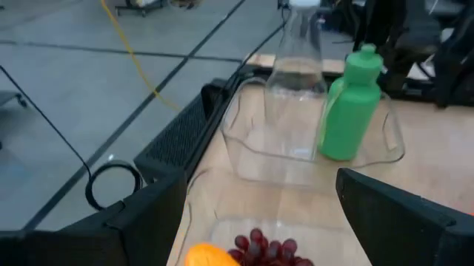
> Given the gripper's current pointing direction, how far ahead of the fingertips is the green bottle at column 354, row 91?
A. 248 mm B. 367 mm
A.
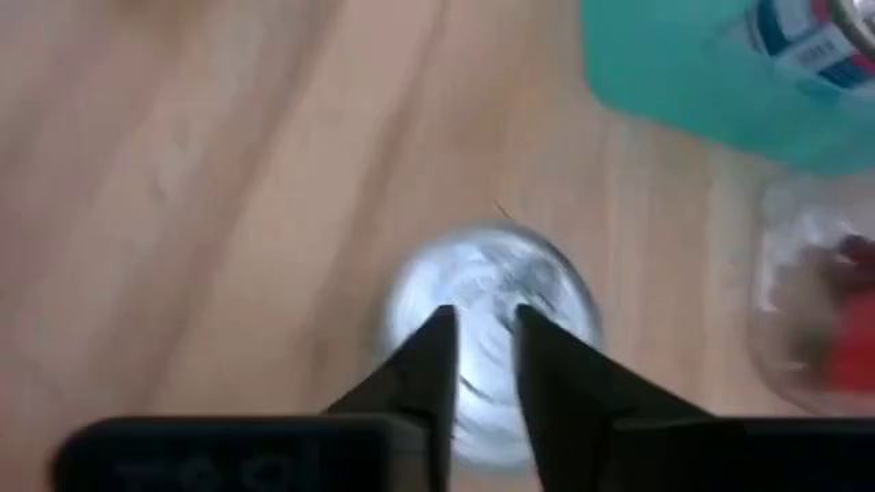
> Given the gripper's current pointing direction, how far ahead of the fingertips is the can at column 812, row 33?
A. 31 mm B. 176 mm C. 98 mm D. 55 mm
B.
